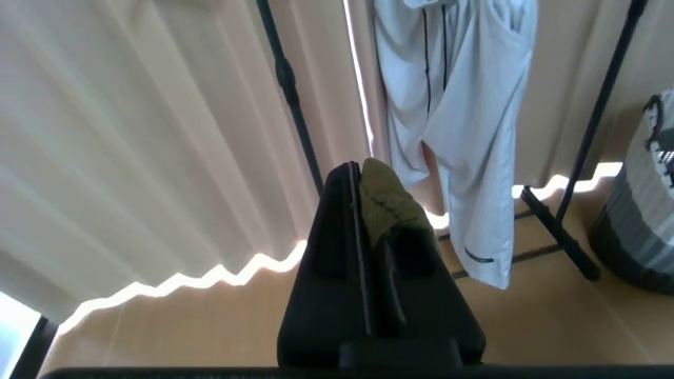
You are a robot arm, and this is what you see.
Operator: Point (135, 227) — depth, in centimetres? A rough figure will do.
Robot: 115 cm
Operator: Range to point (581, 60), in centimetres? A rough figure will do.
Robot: 92 cm
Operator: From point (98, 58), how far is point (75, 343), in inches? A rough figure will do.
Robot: 47 in
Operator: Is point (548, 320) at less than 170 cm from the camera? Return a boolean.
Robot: true
